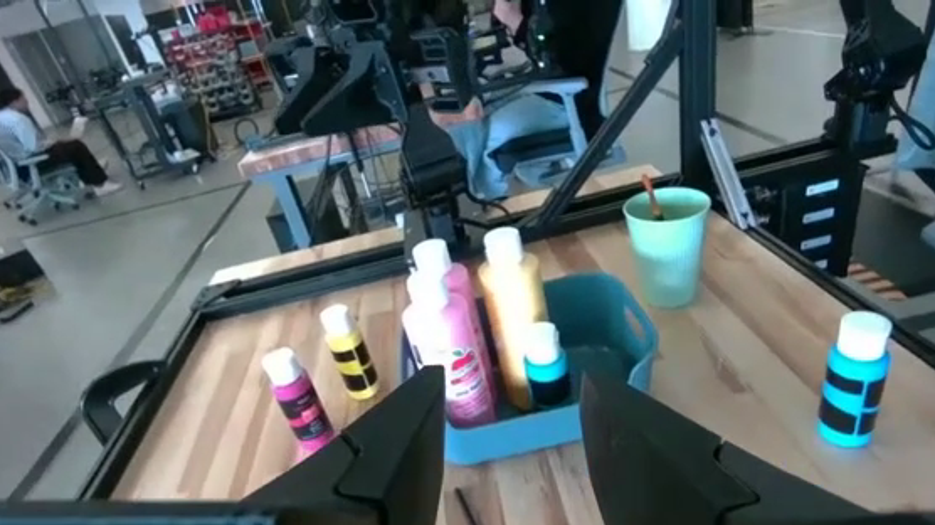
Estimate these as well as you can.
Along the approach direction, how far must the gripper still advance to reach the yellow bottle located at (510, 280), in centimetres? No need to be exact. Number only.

30

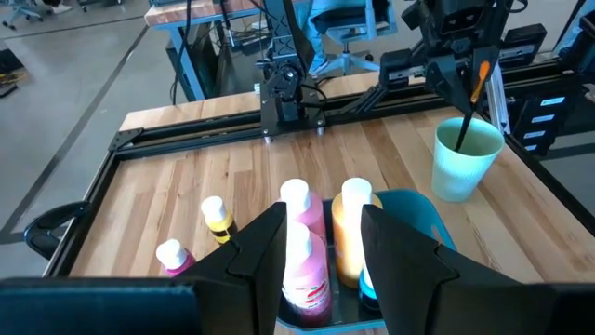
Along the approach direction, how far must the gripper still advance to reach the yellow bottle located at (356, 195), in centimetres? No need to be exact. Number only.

15

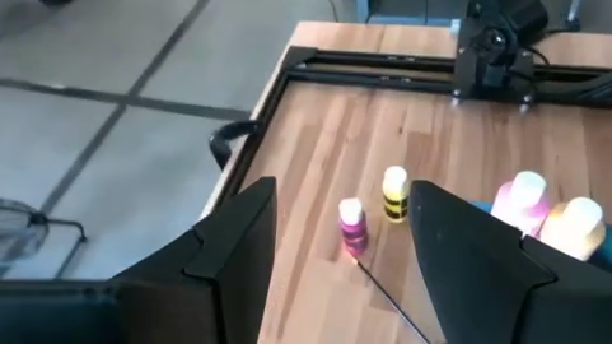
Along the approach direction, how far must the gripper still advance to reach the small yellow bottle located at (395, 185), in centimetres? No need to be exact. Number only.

37

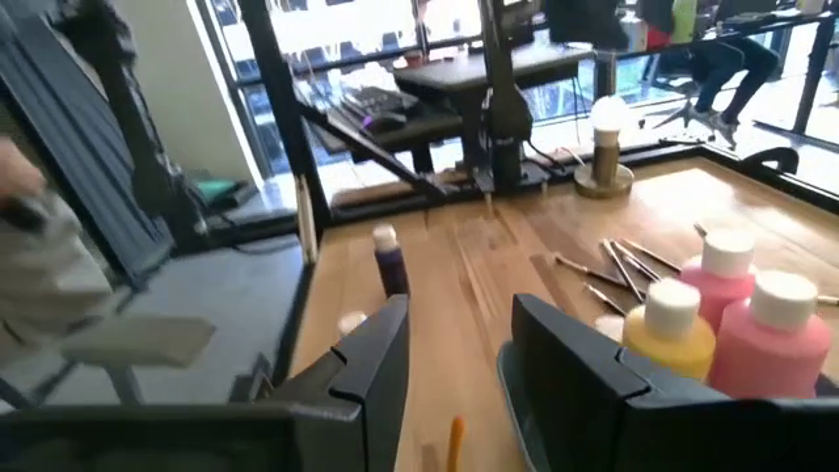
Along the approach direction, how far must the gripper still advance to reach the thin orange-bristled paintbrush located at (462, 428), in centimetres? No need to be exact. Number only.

19

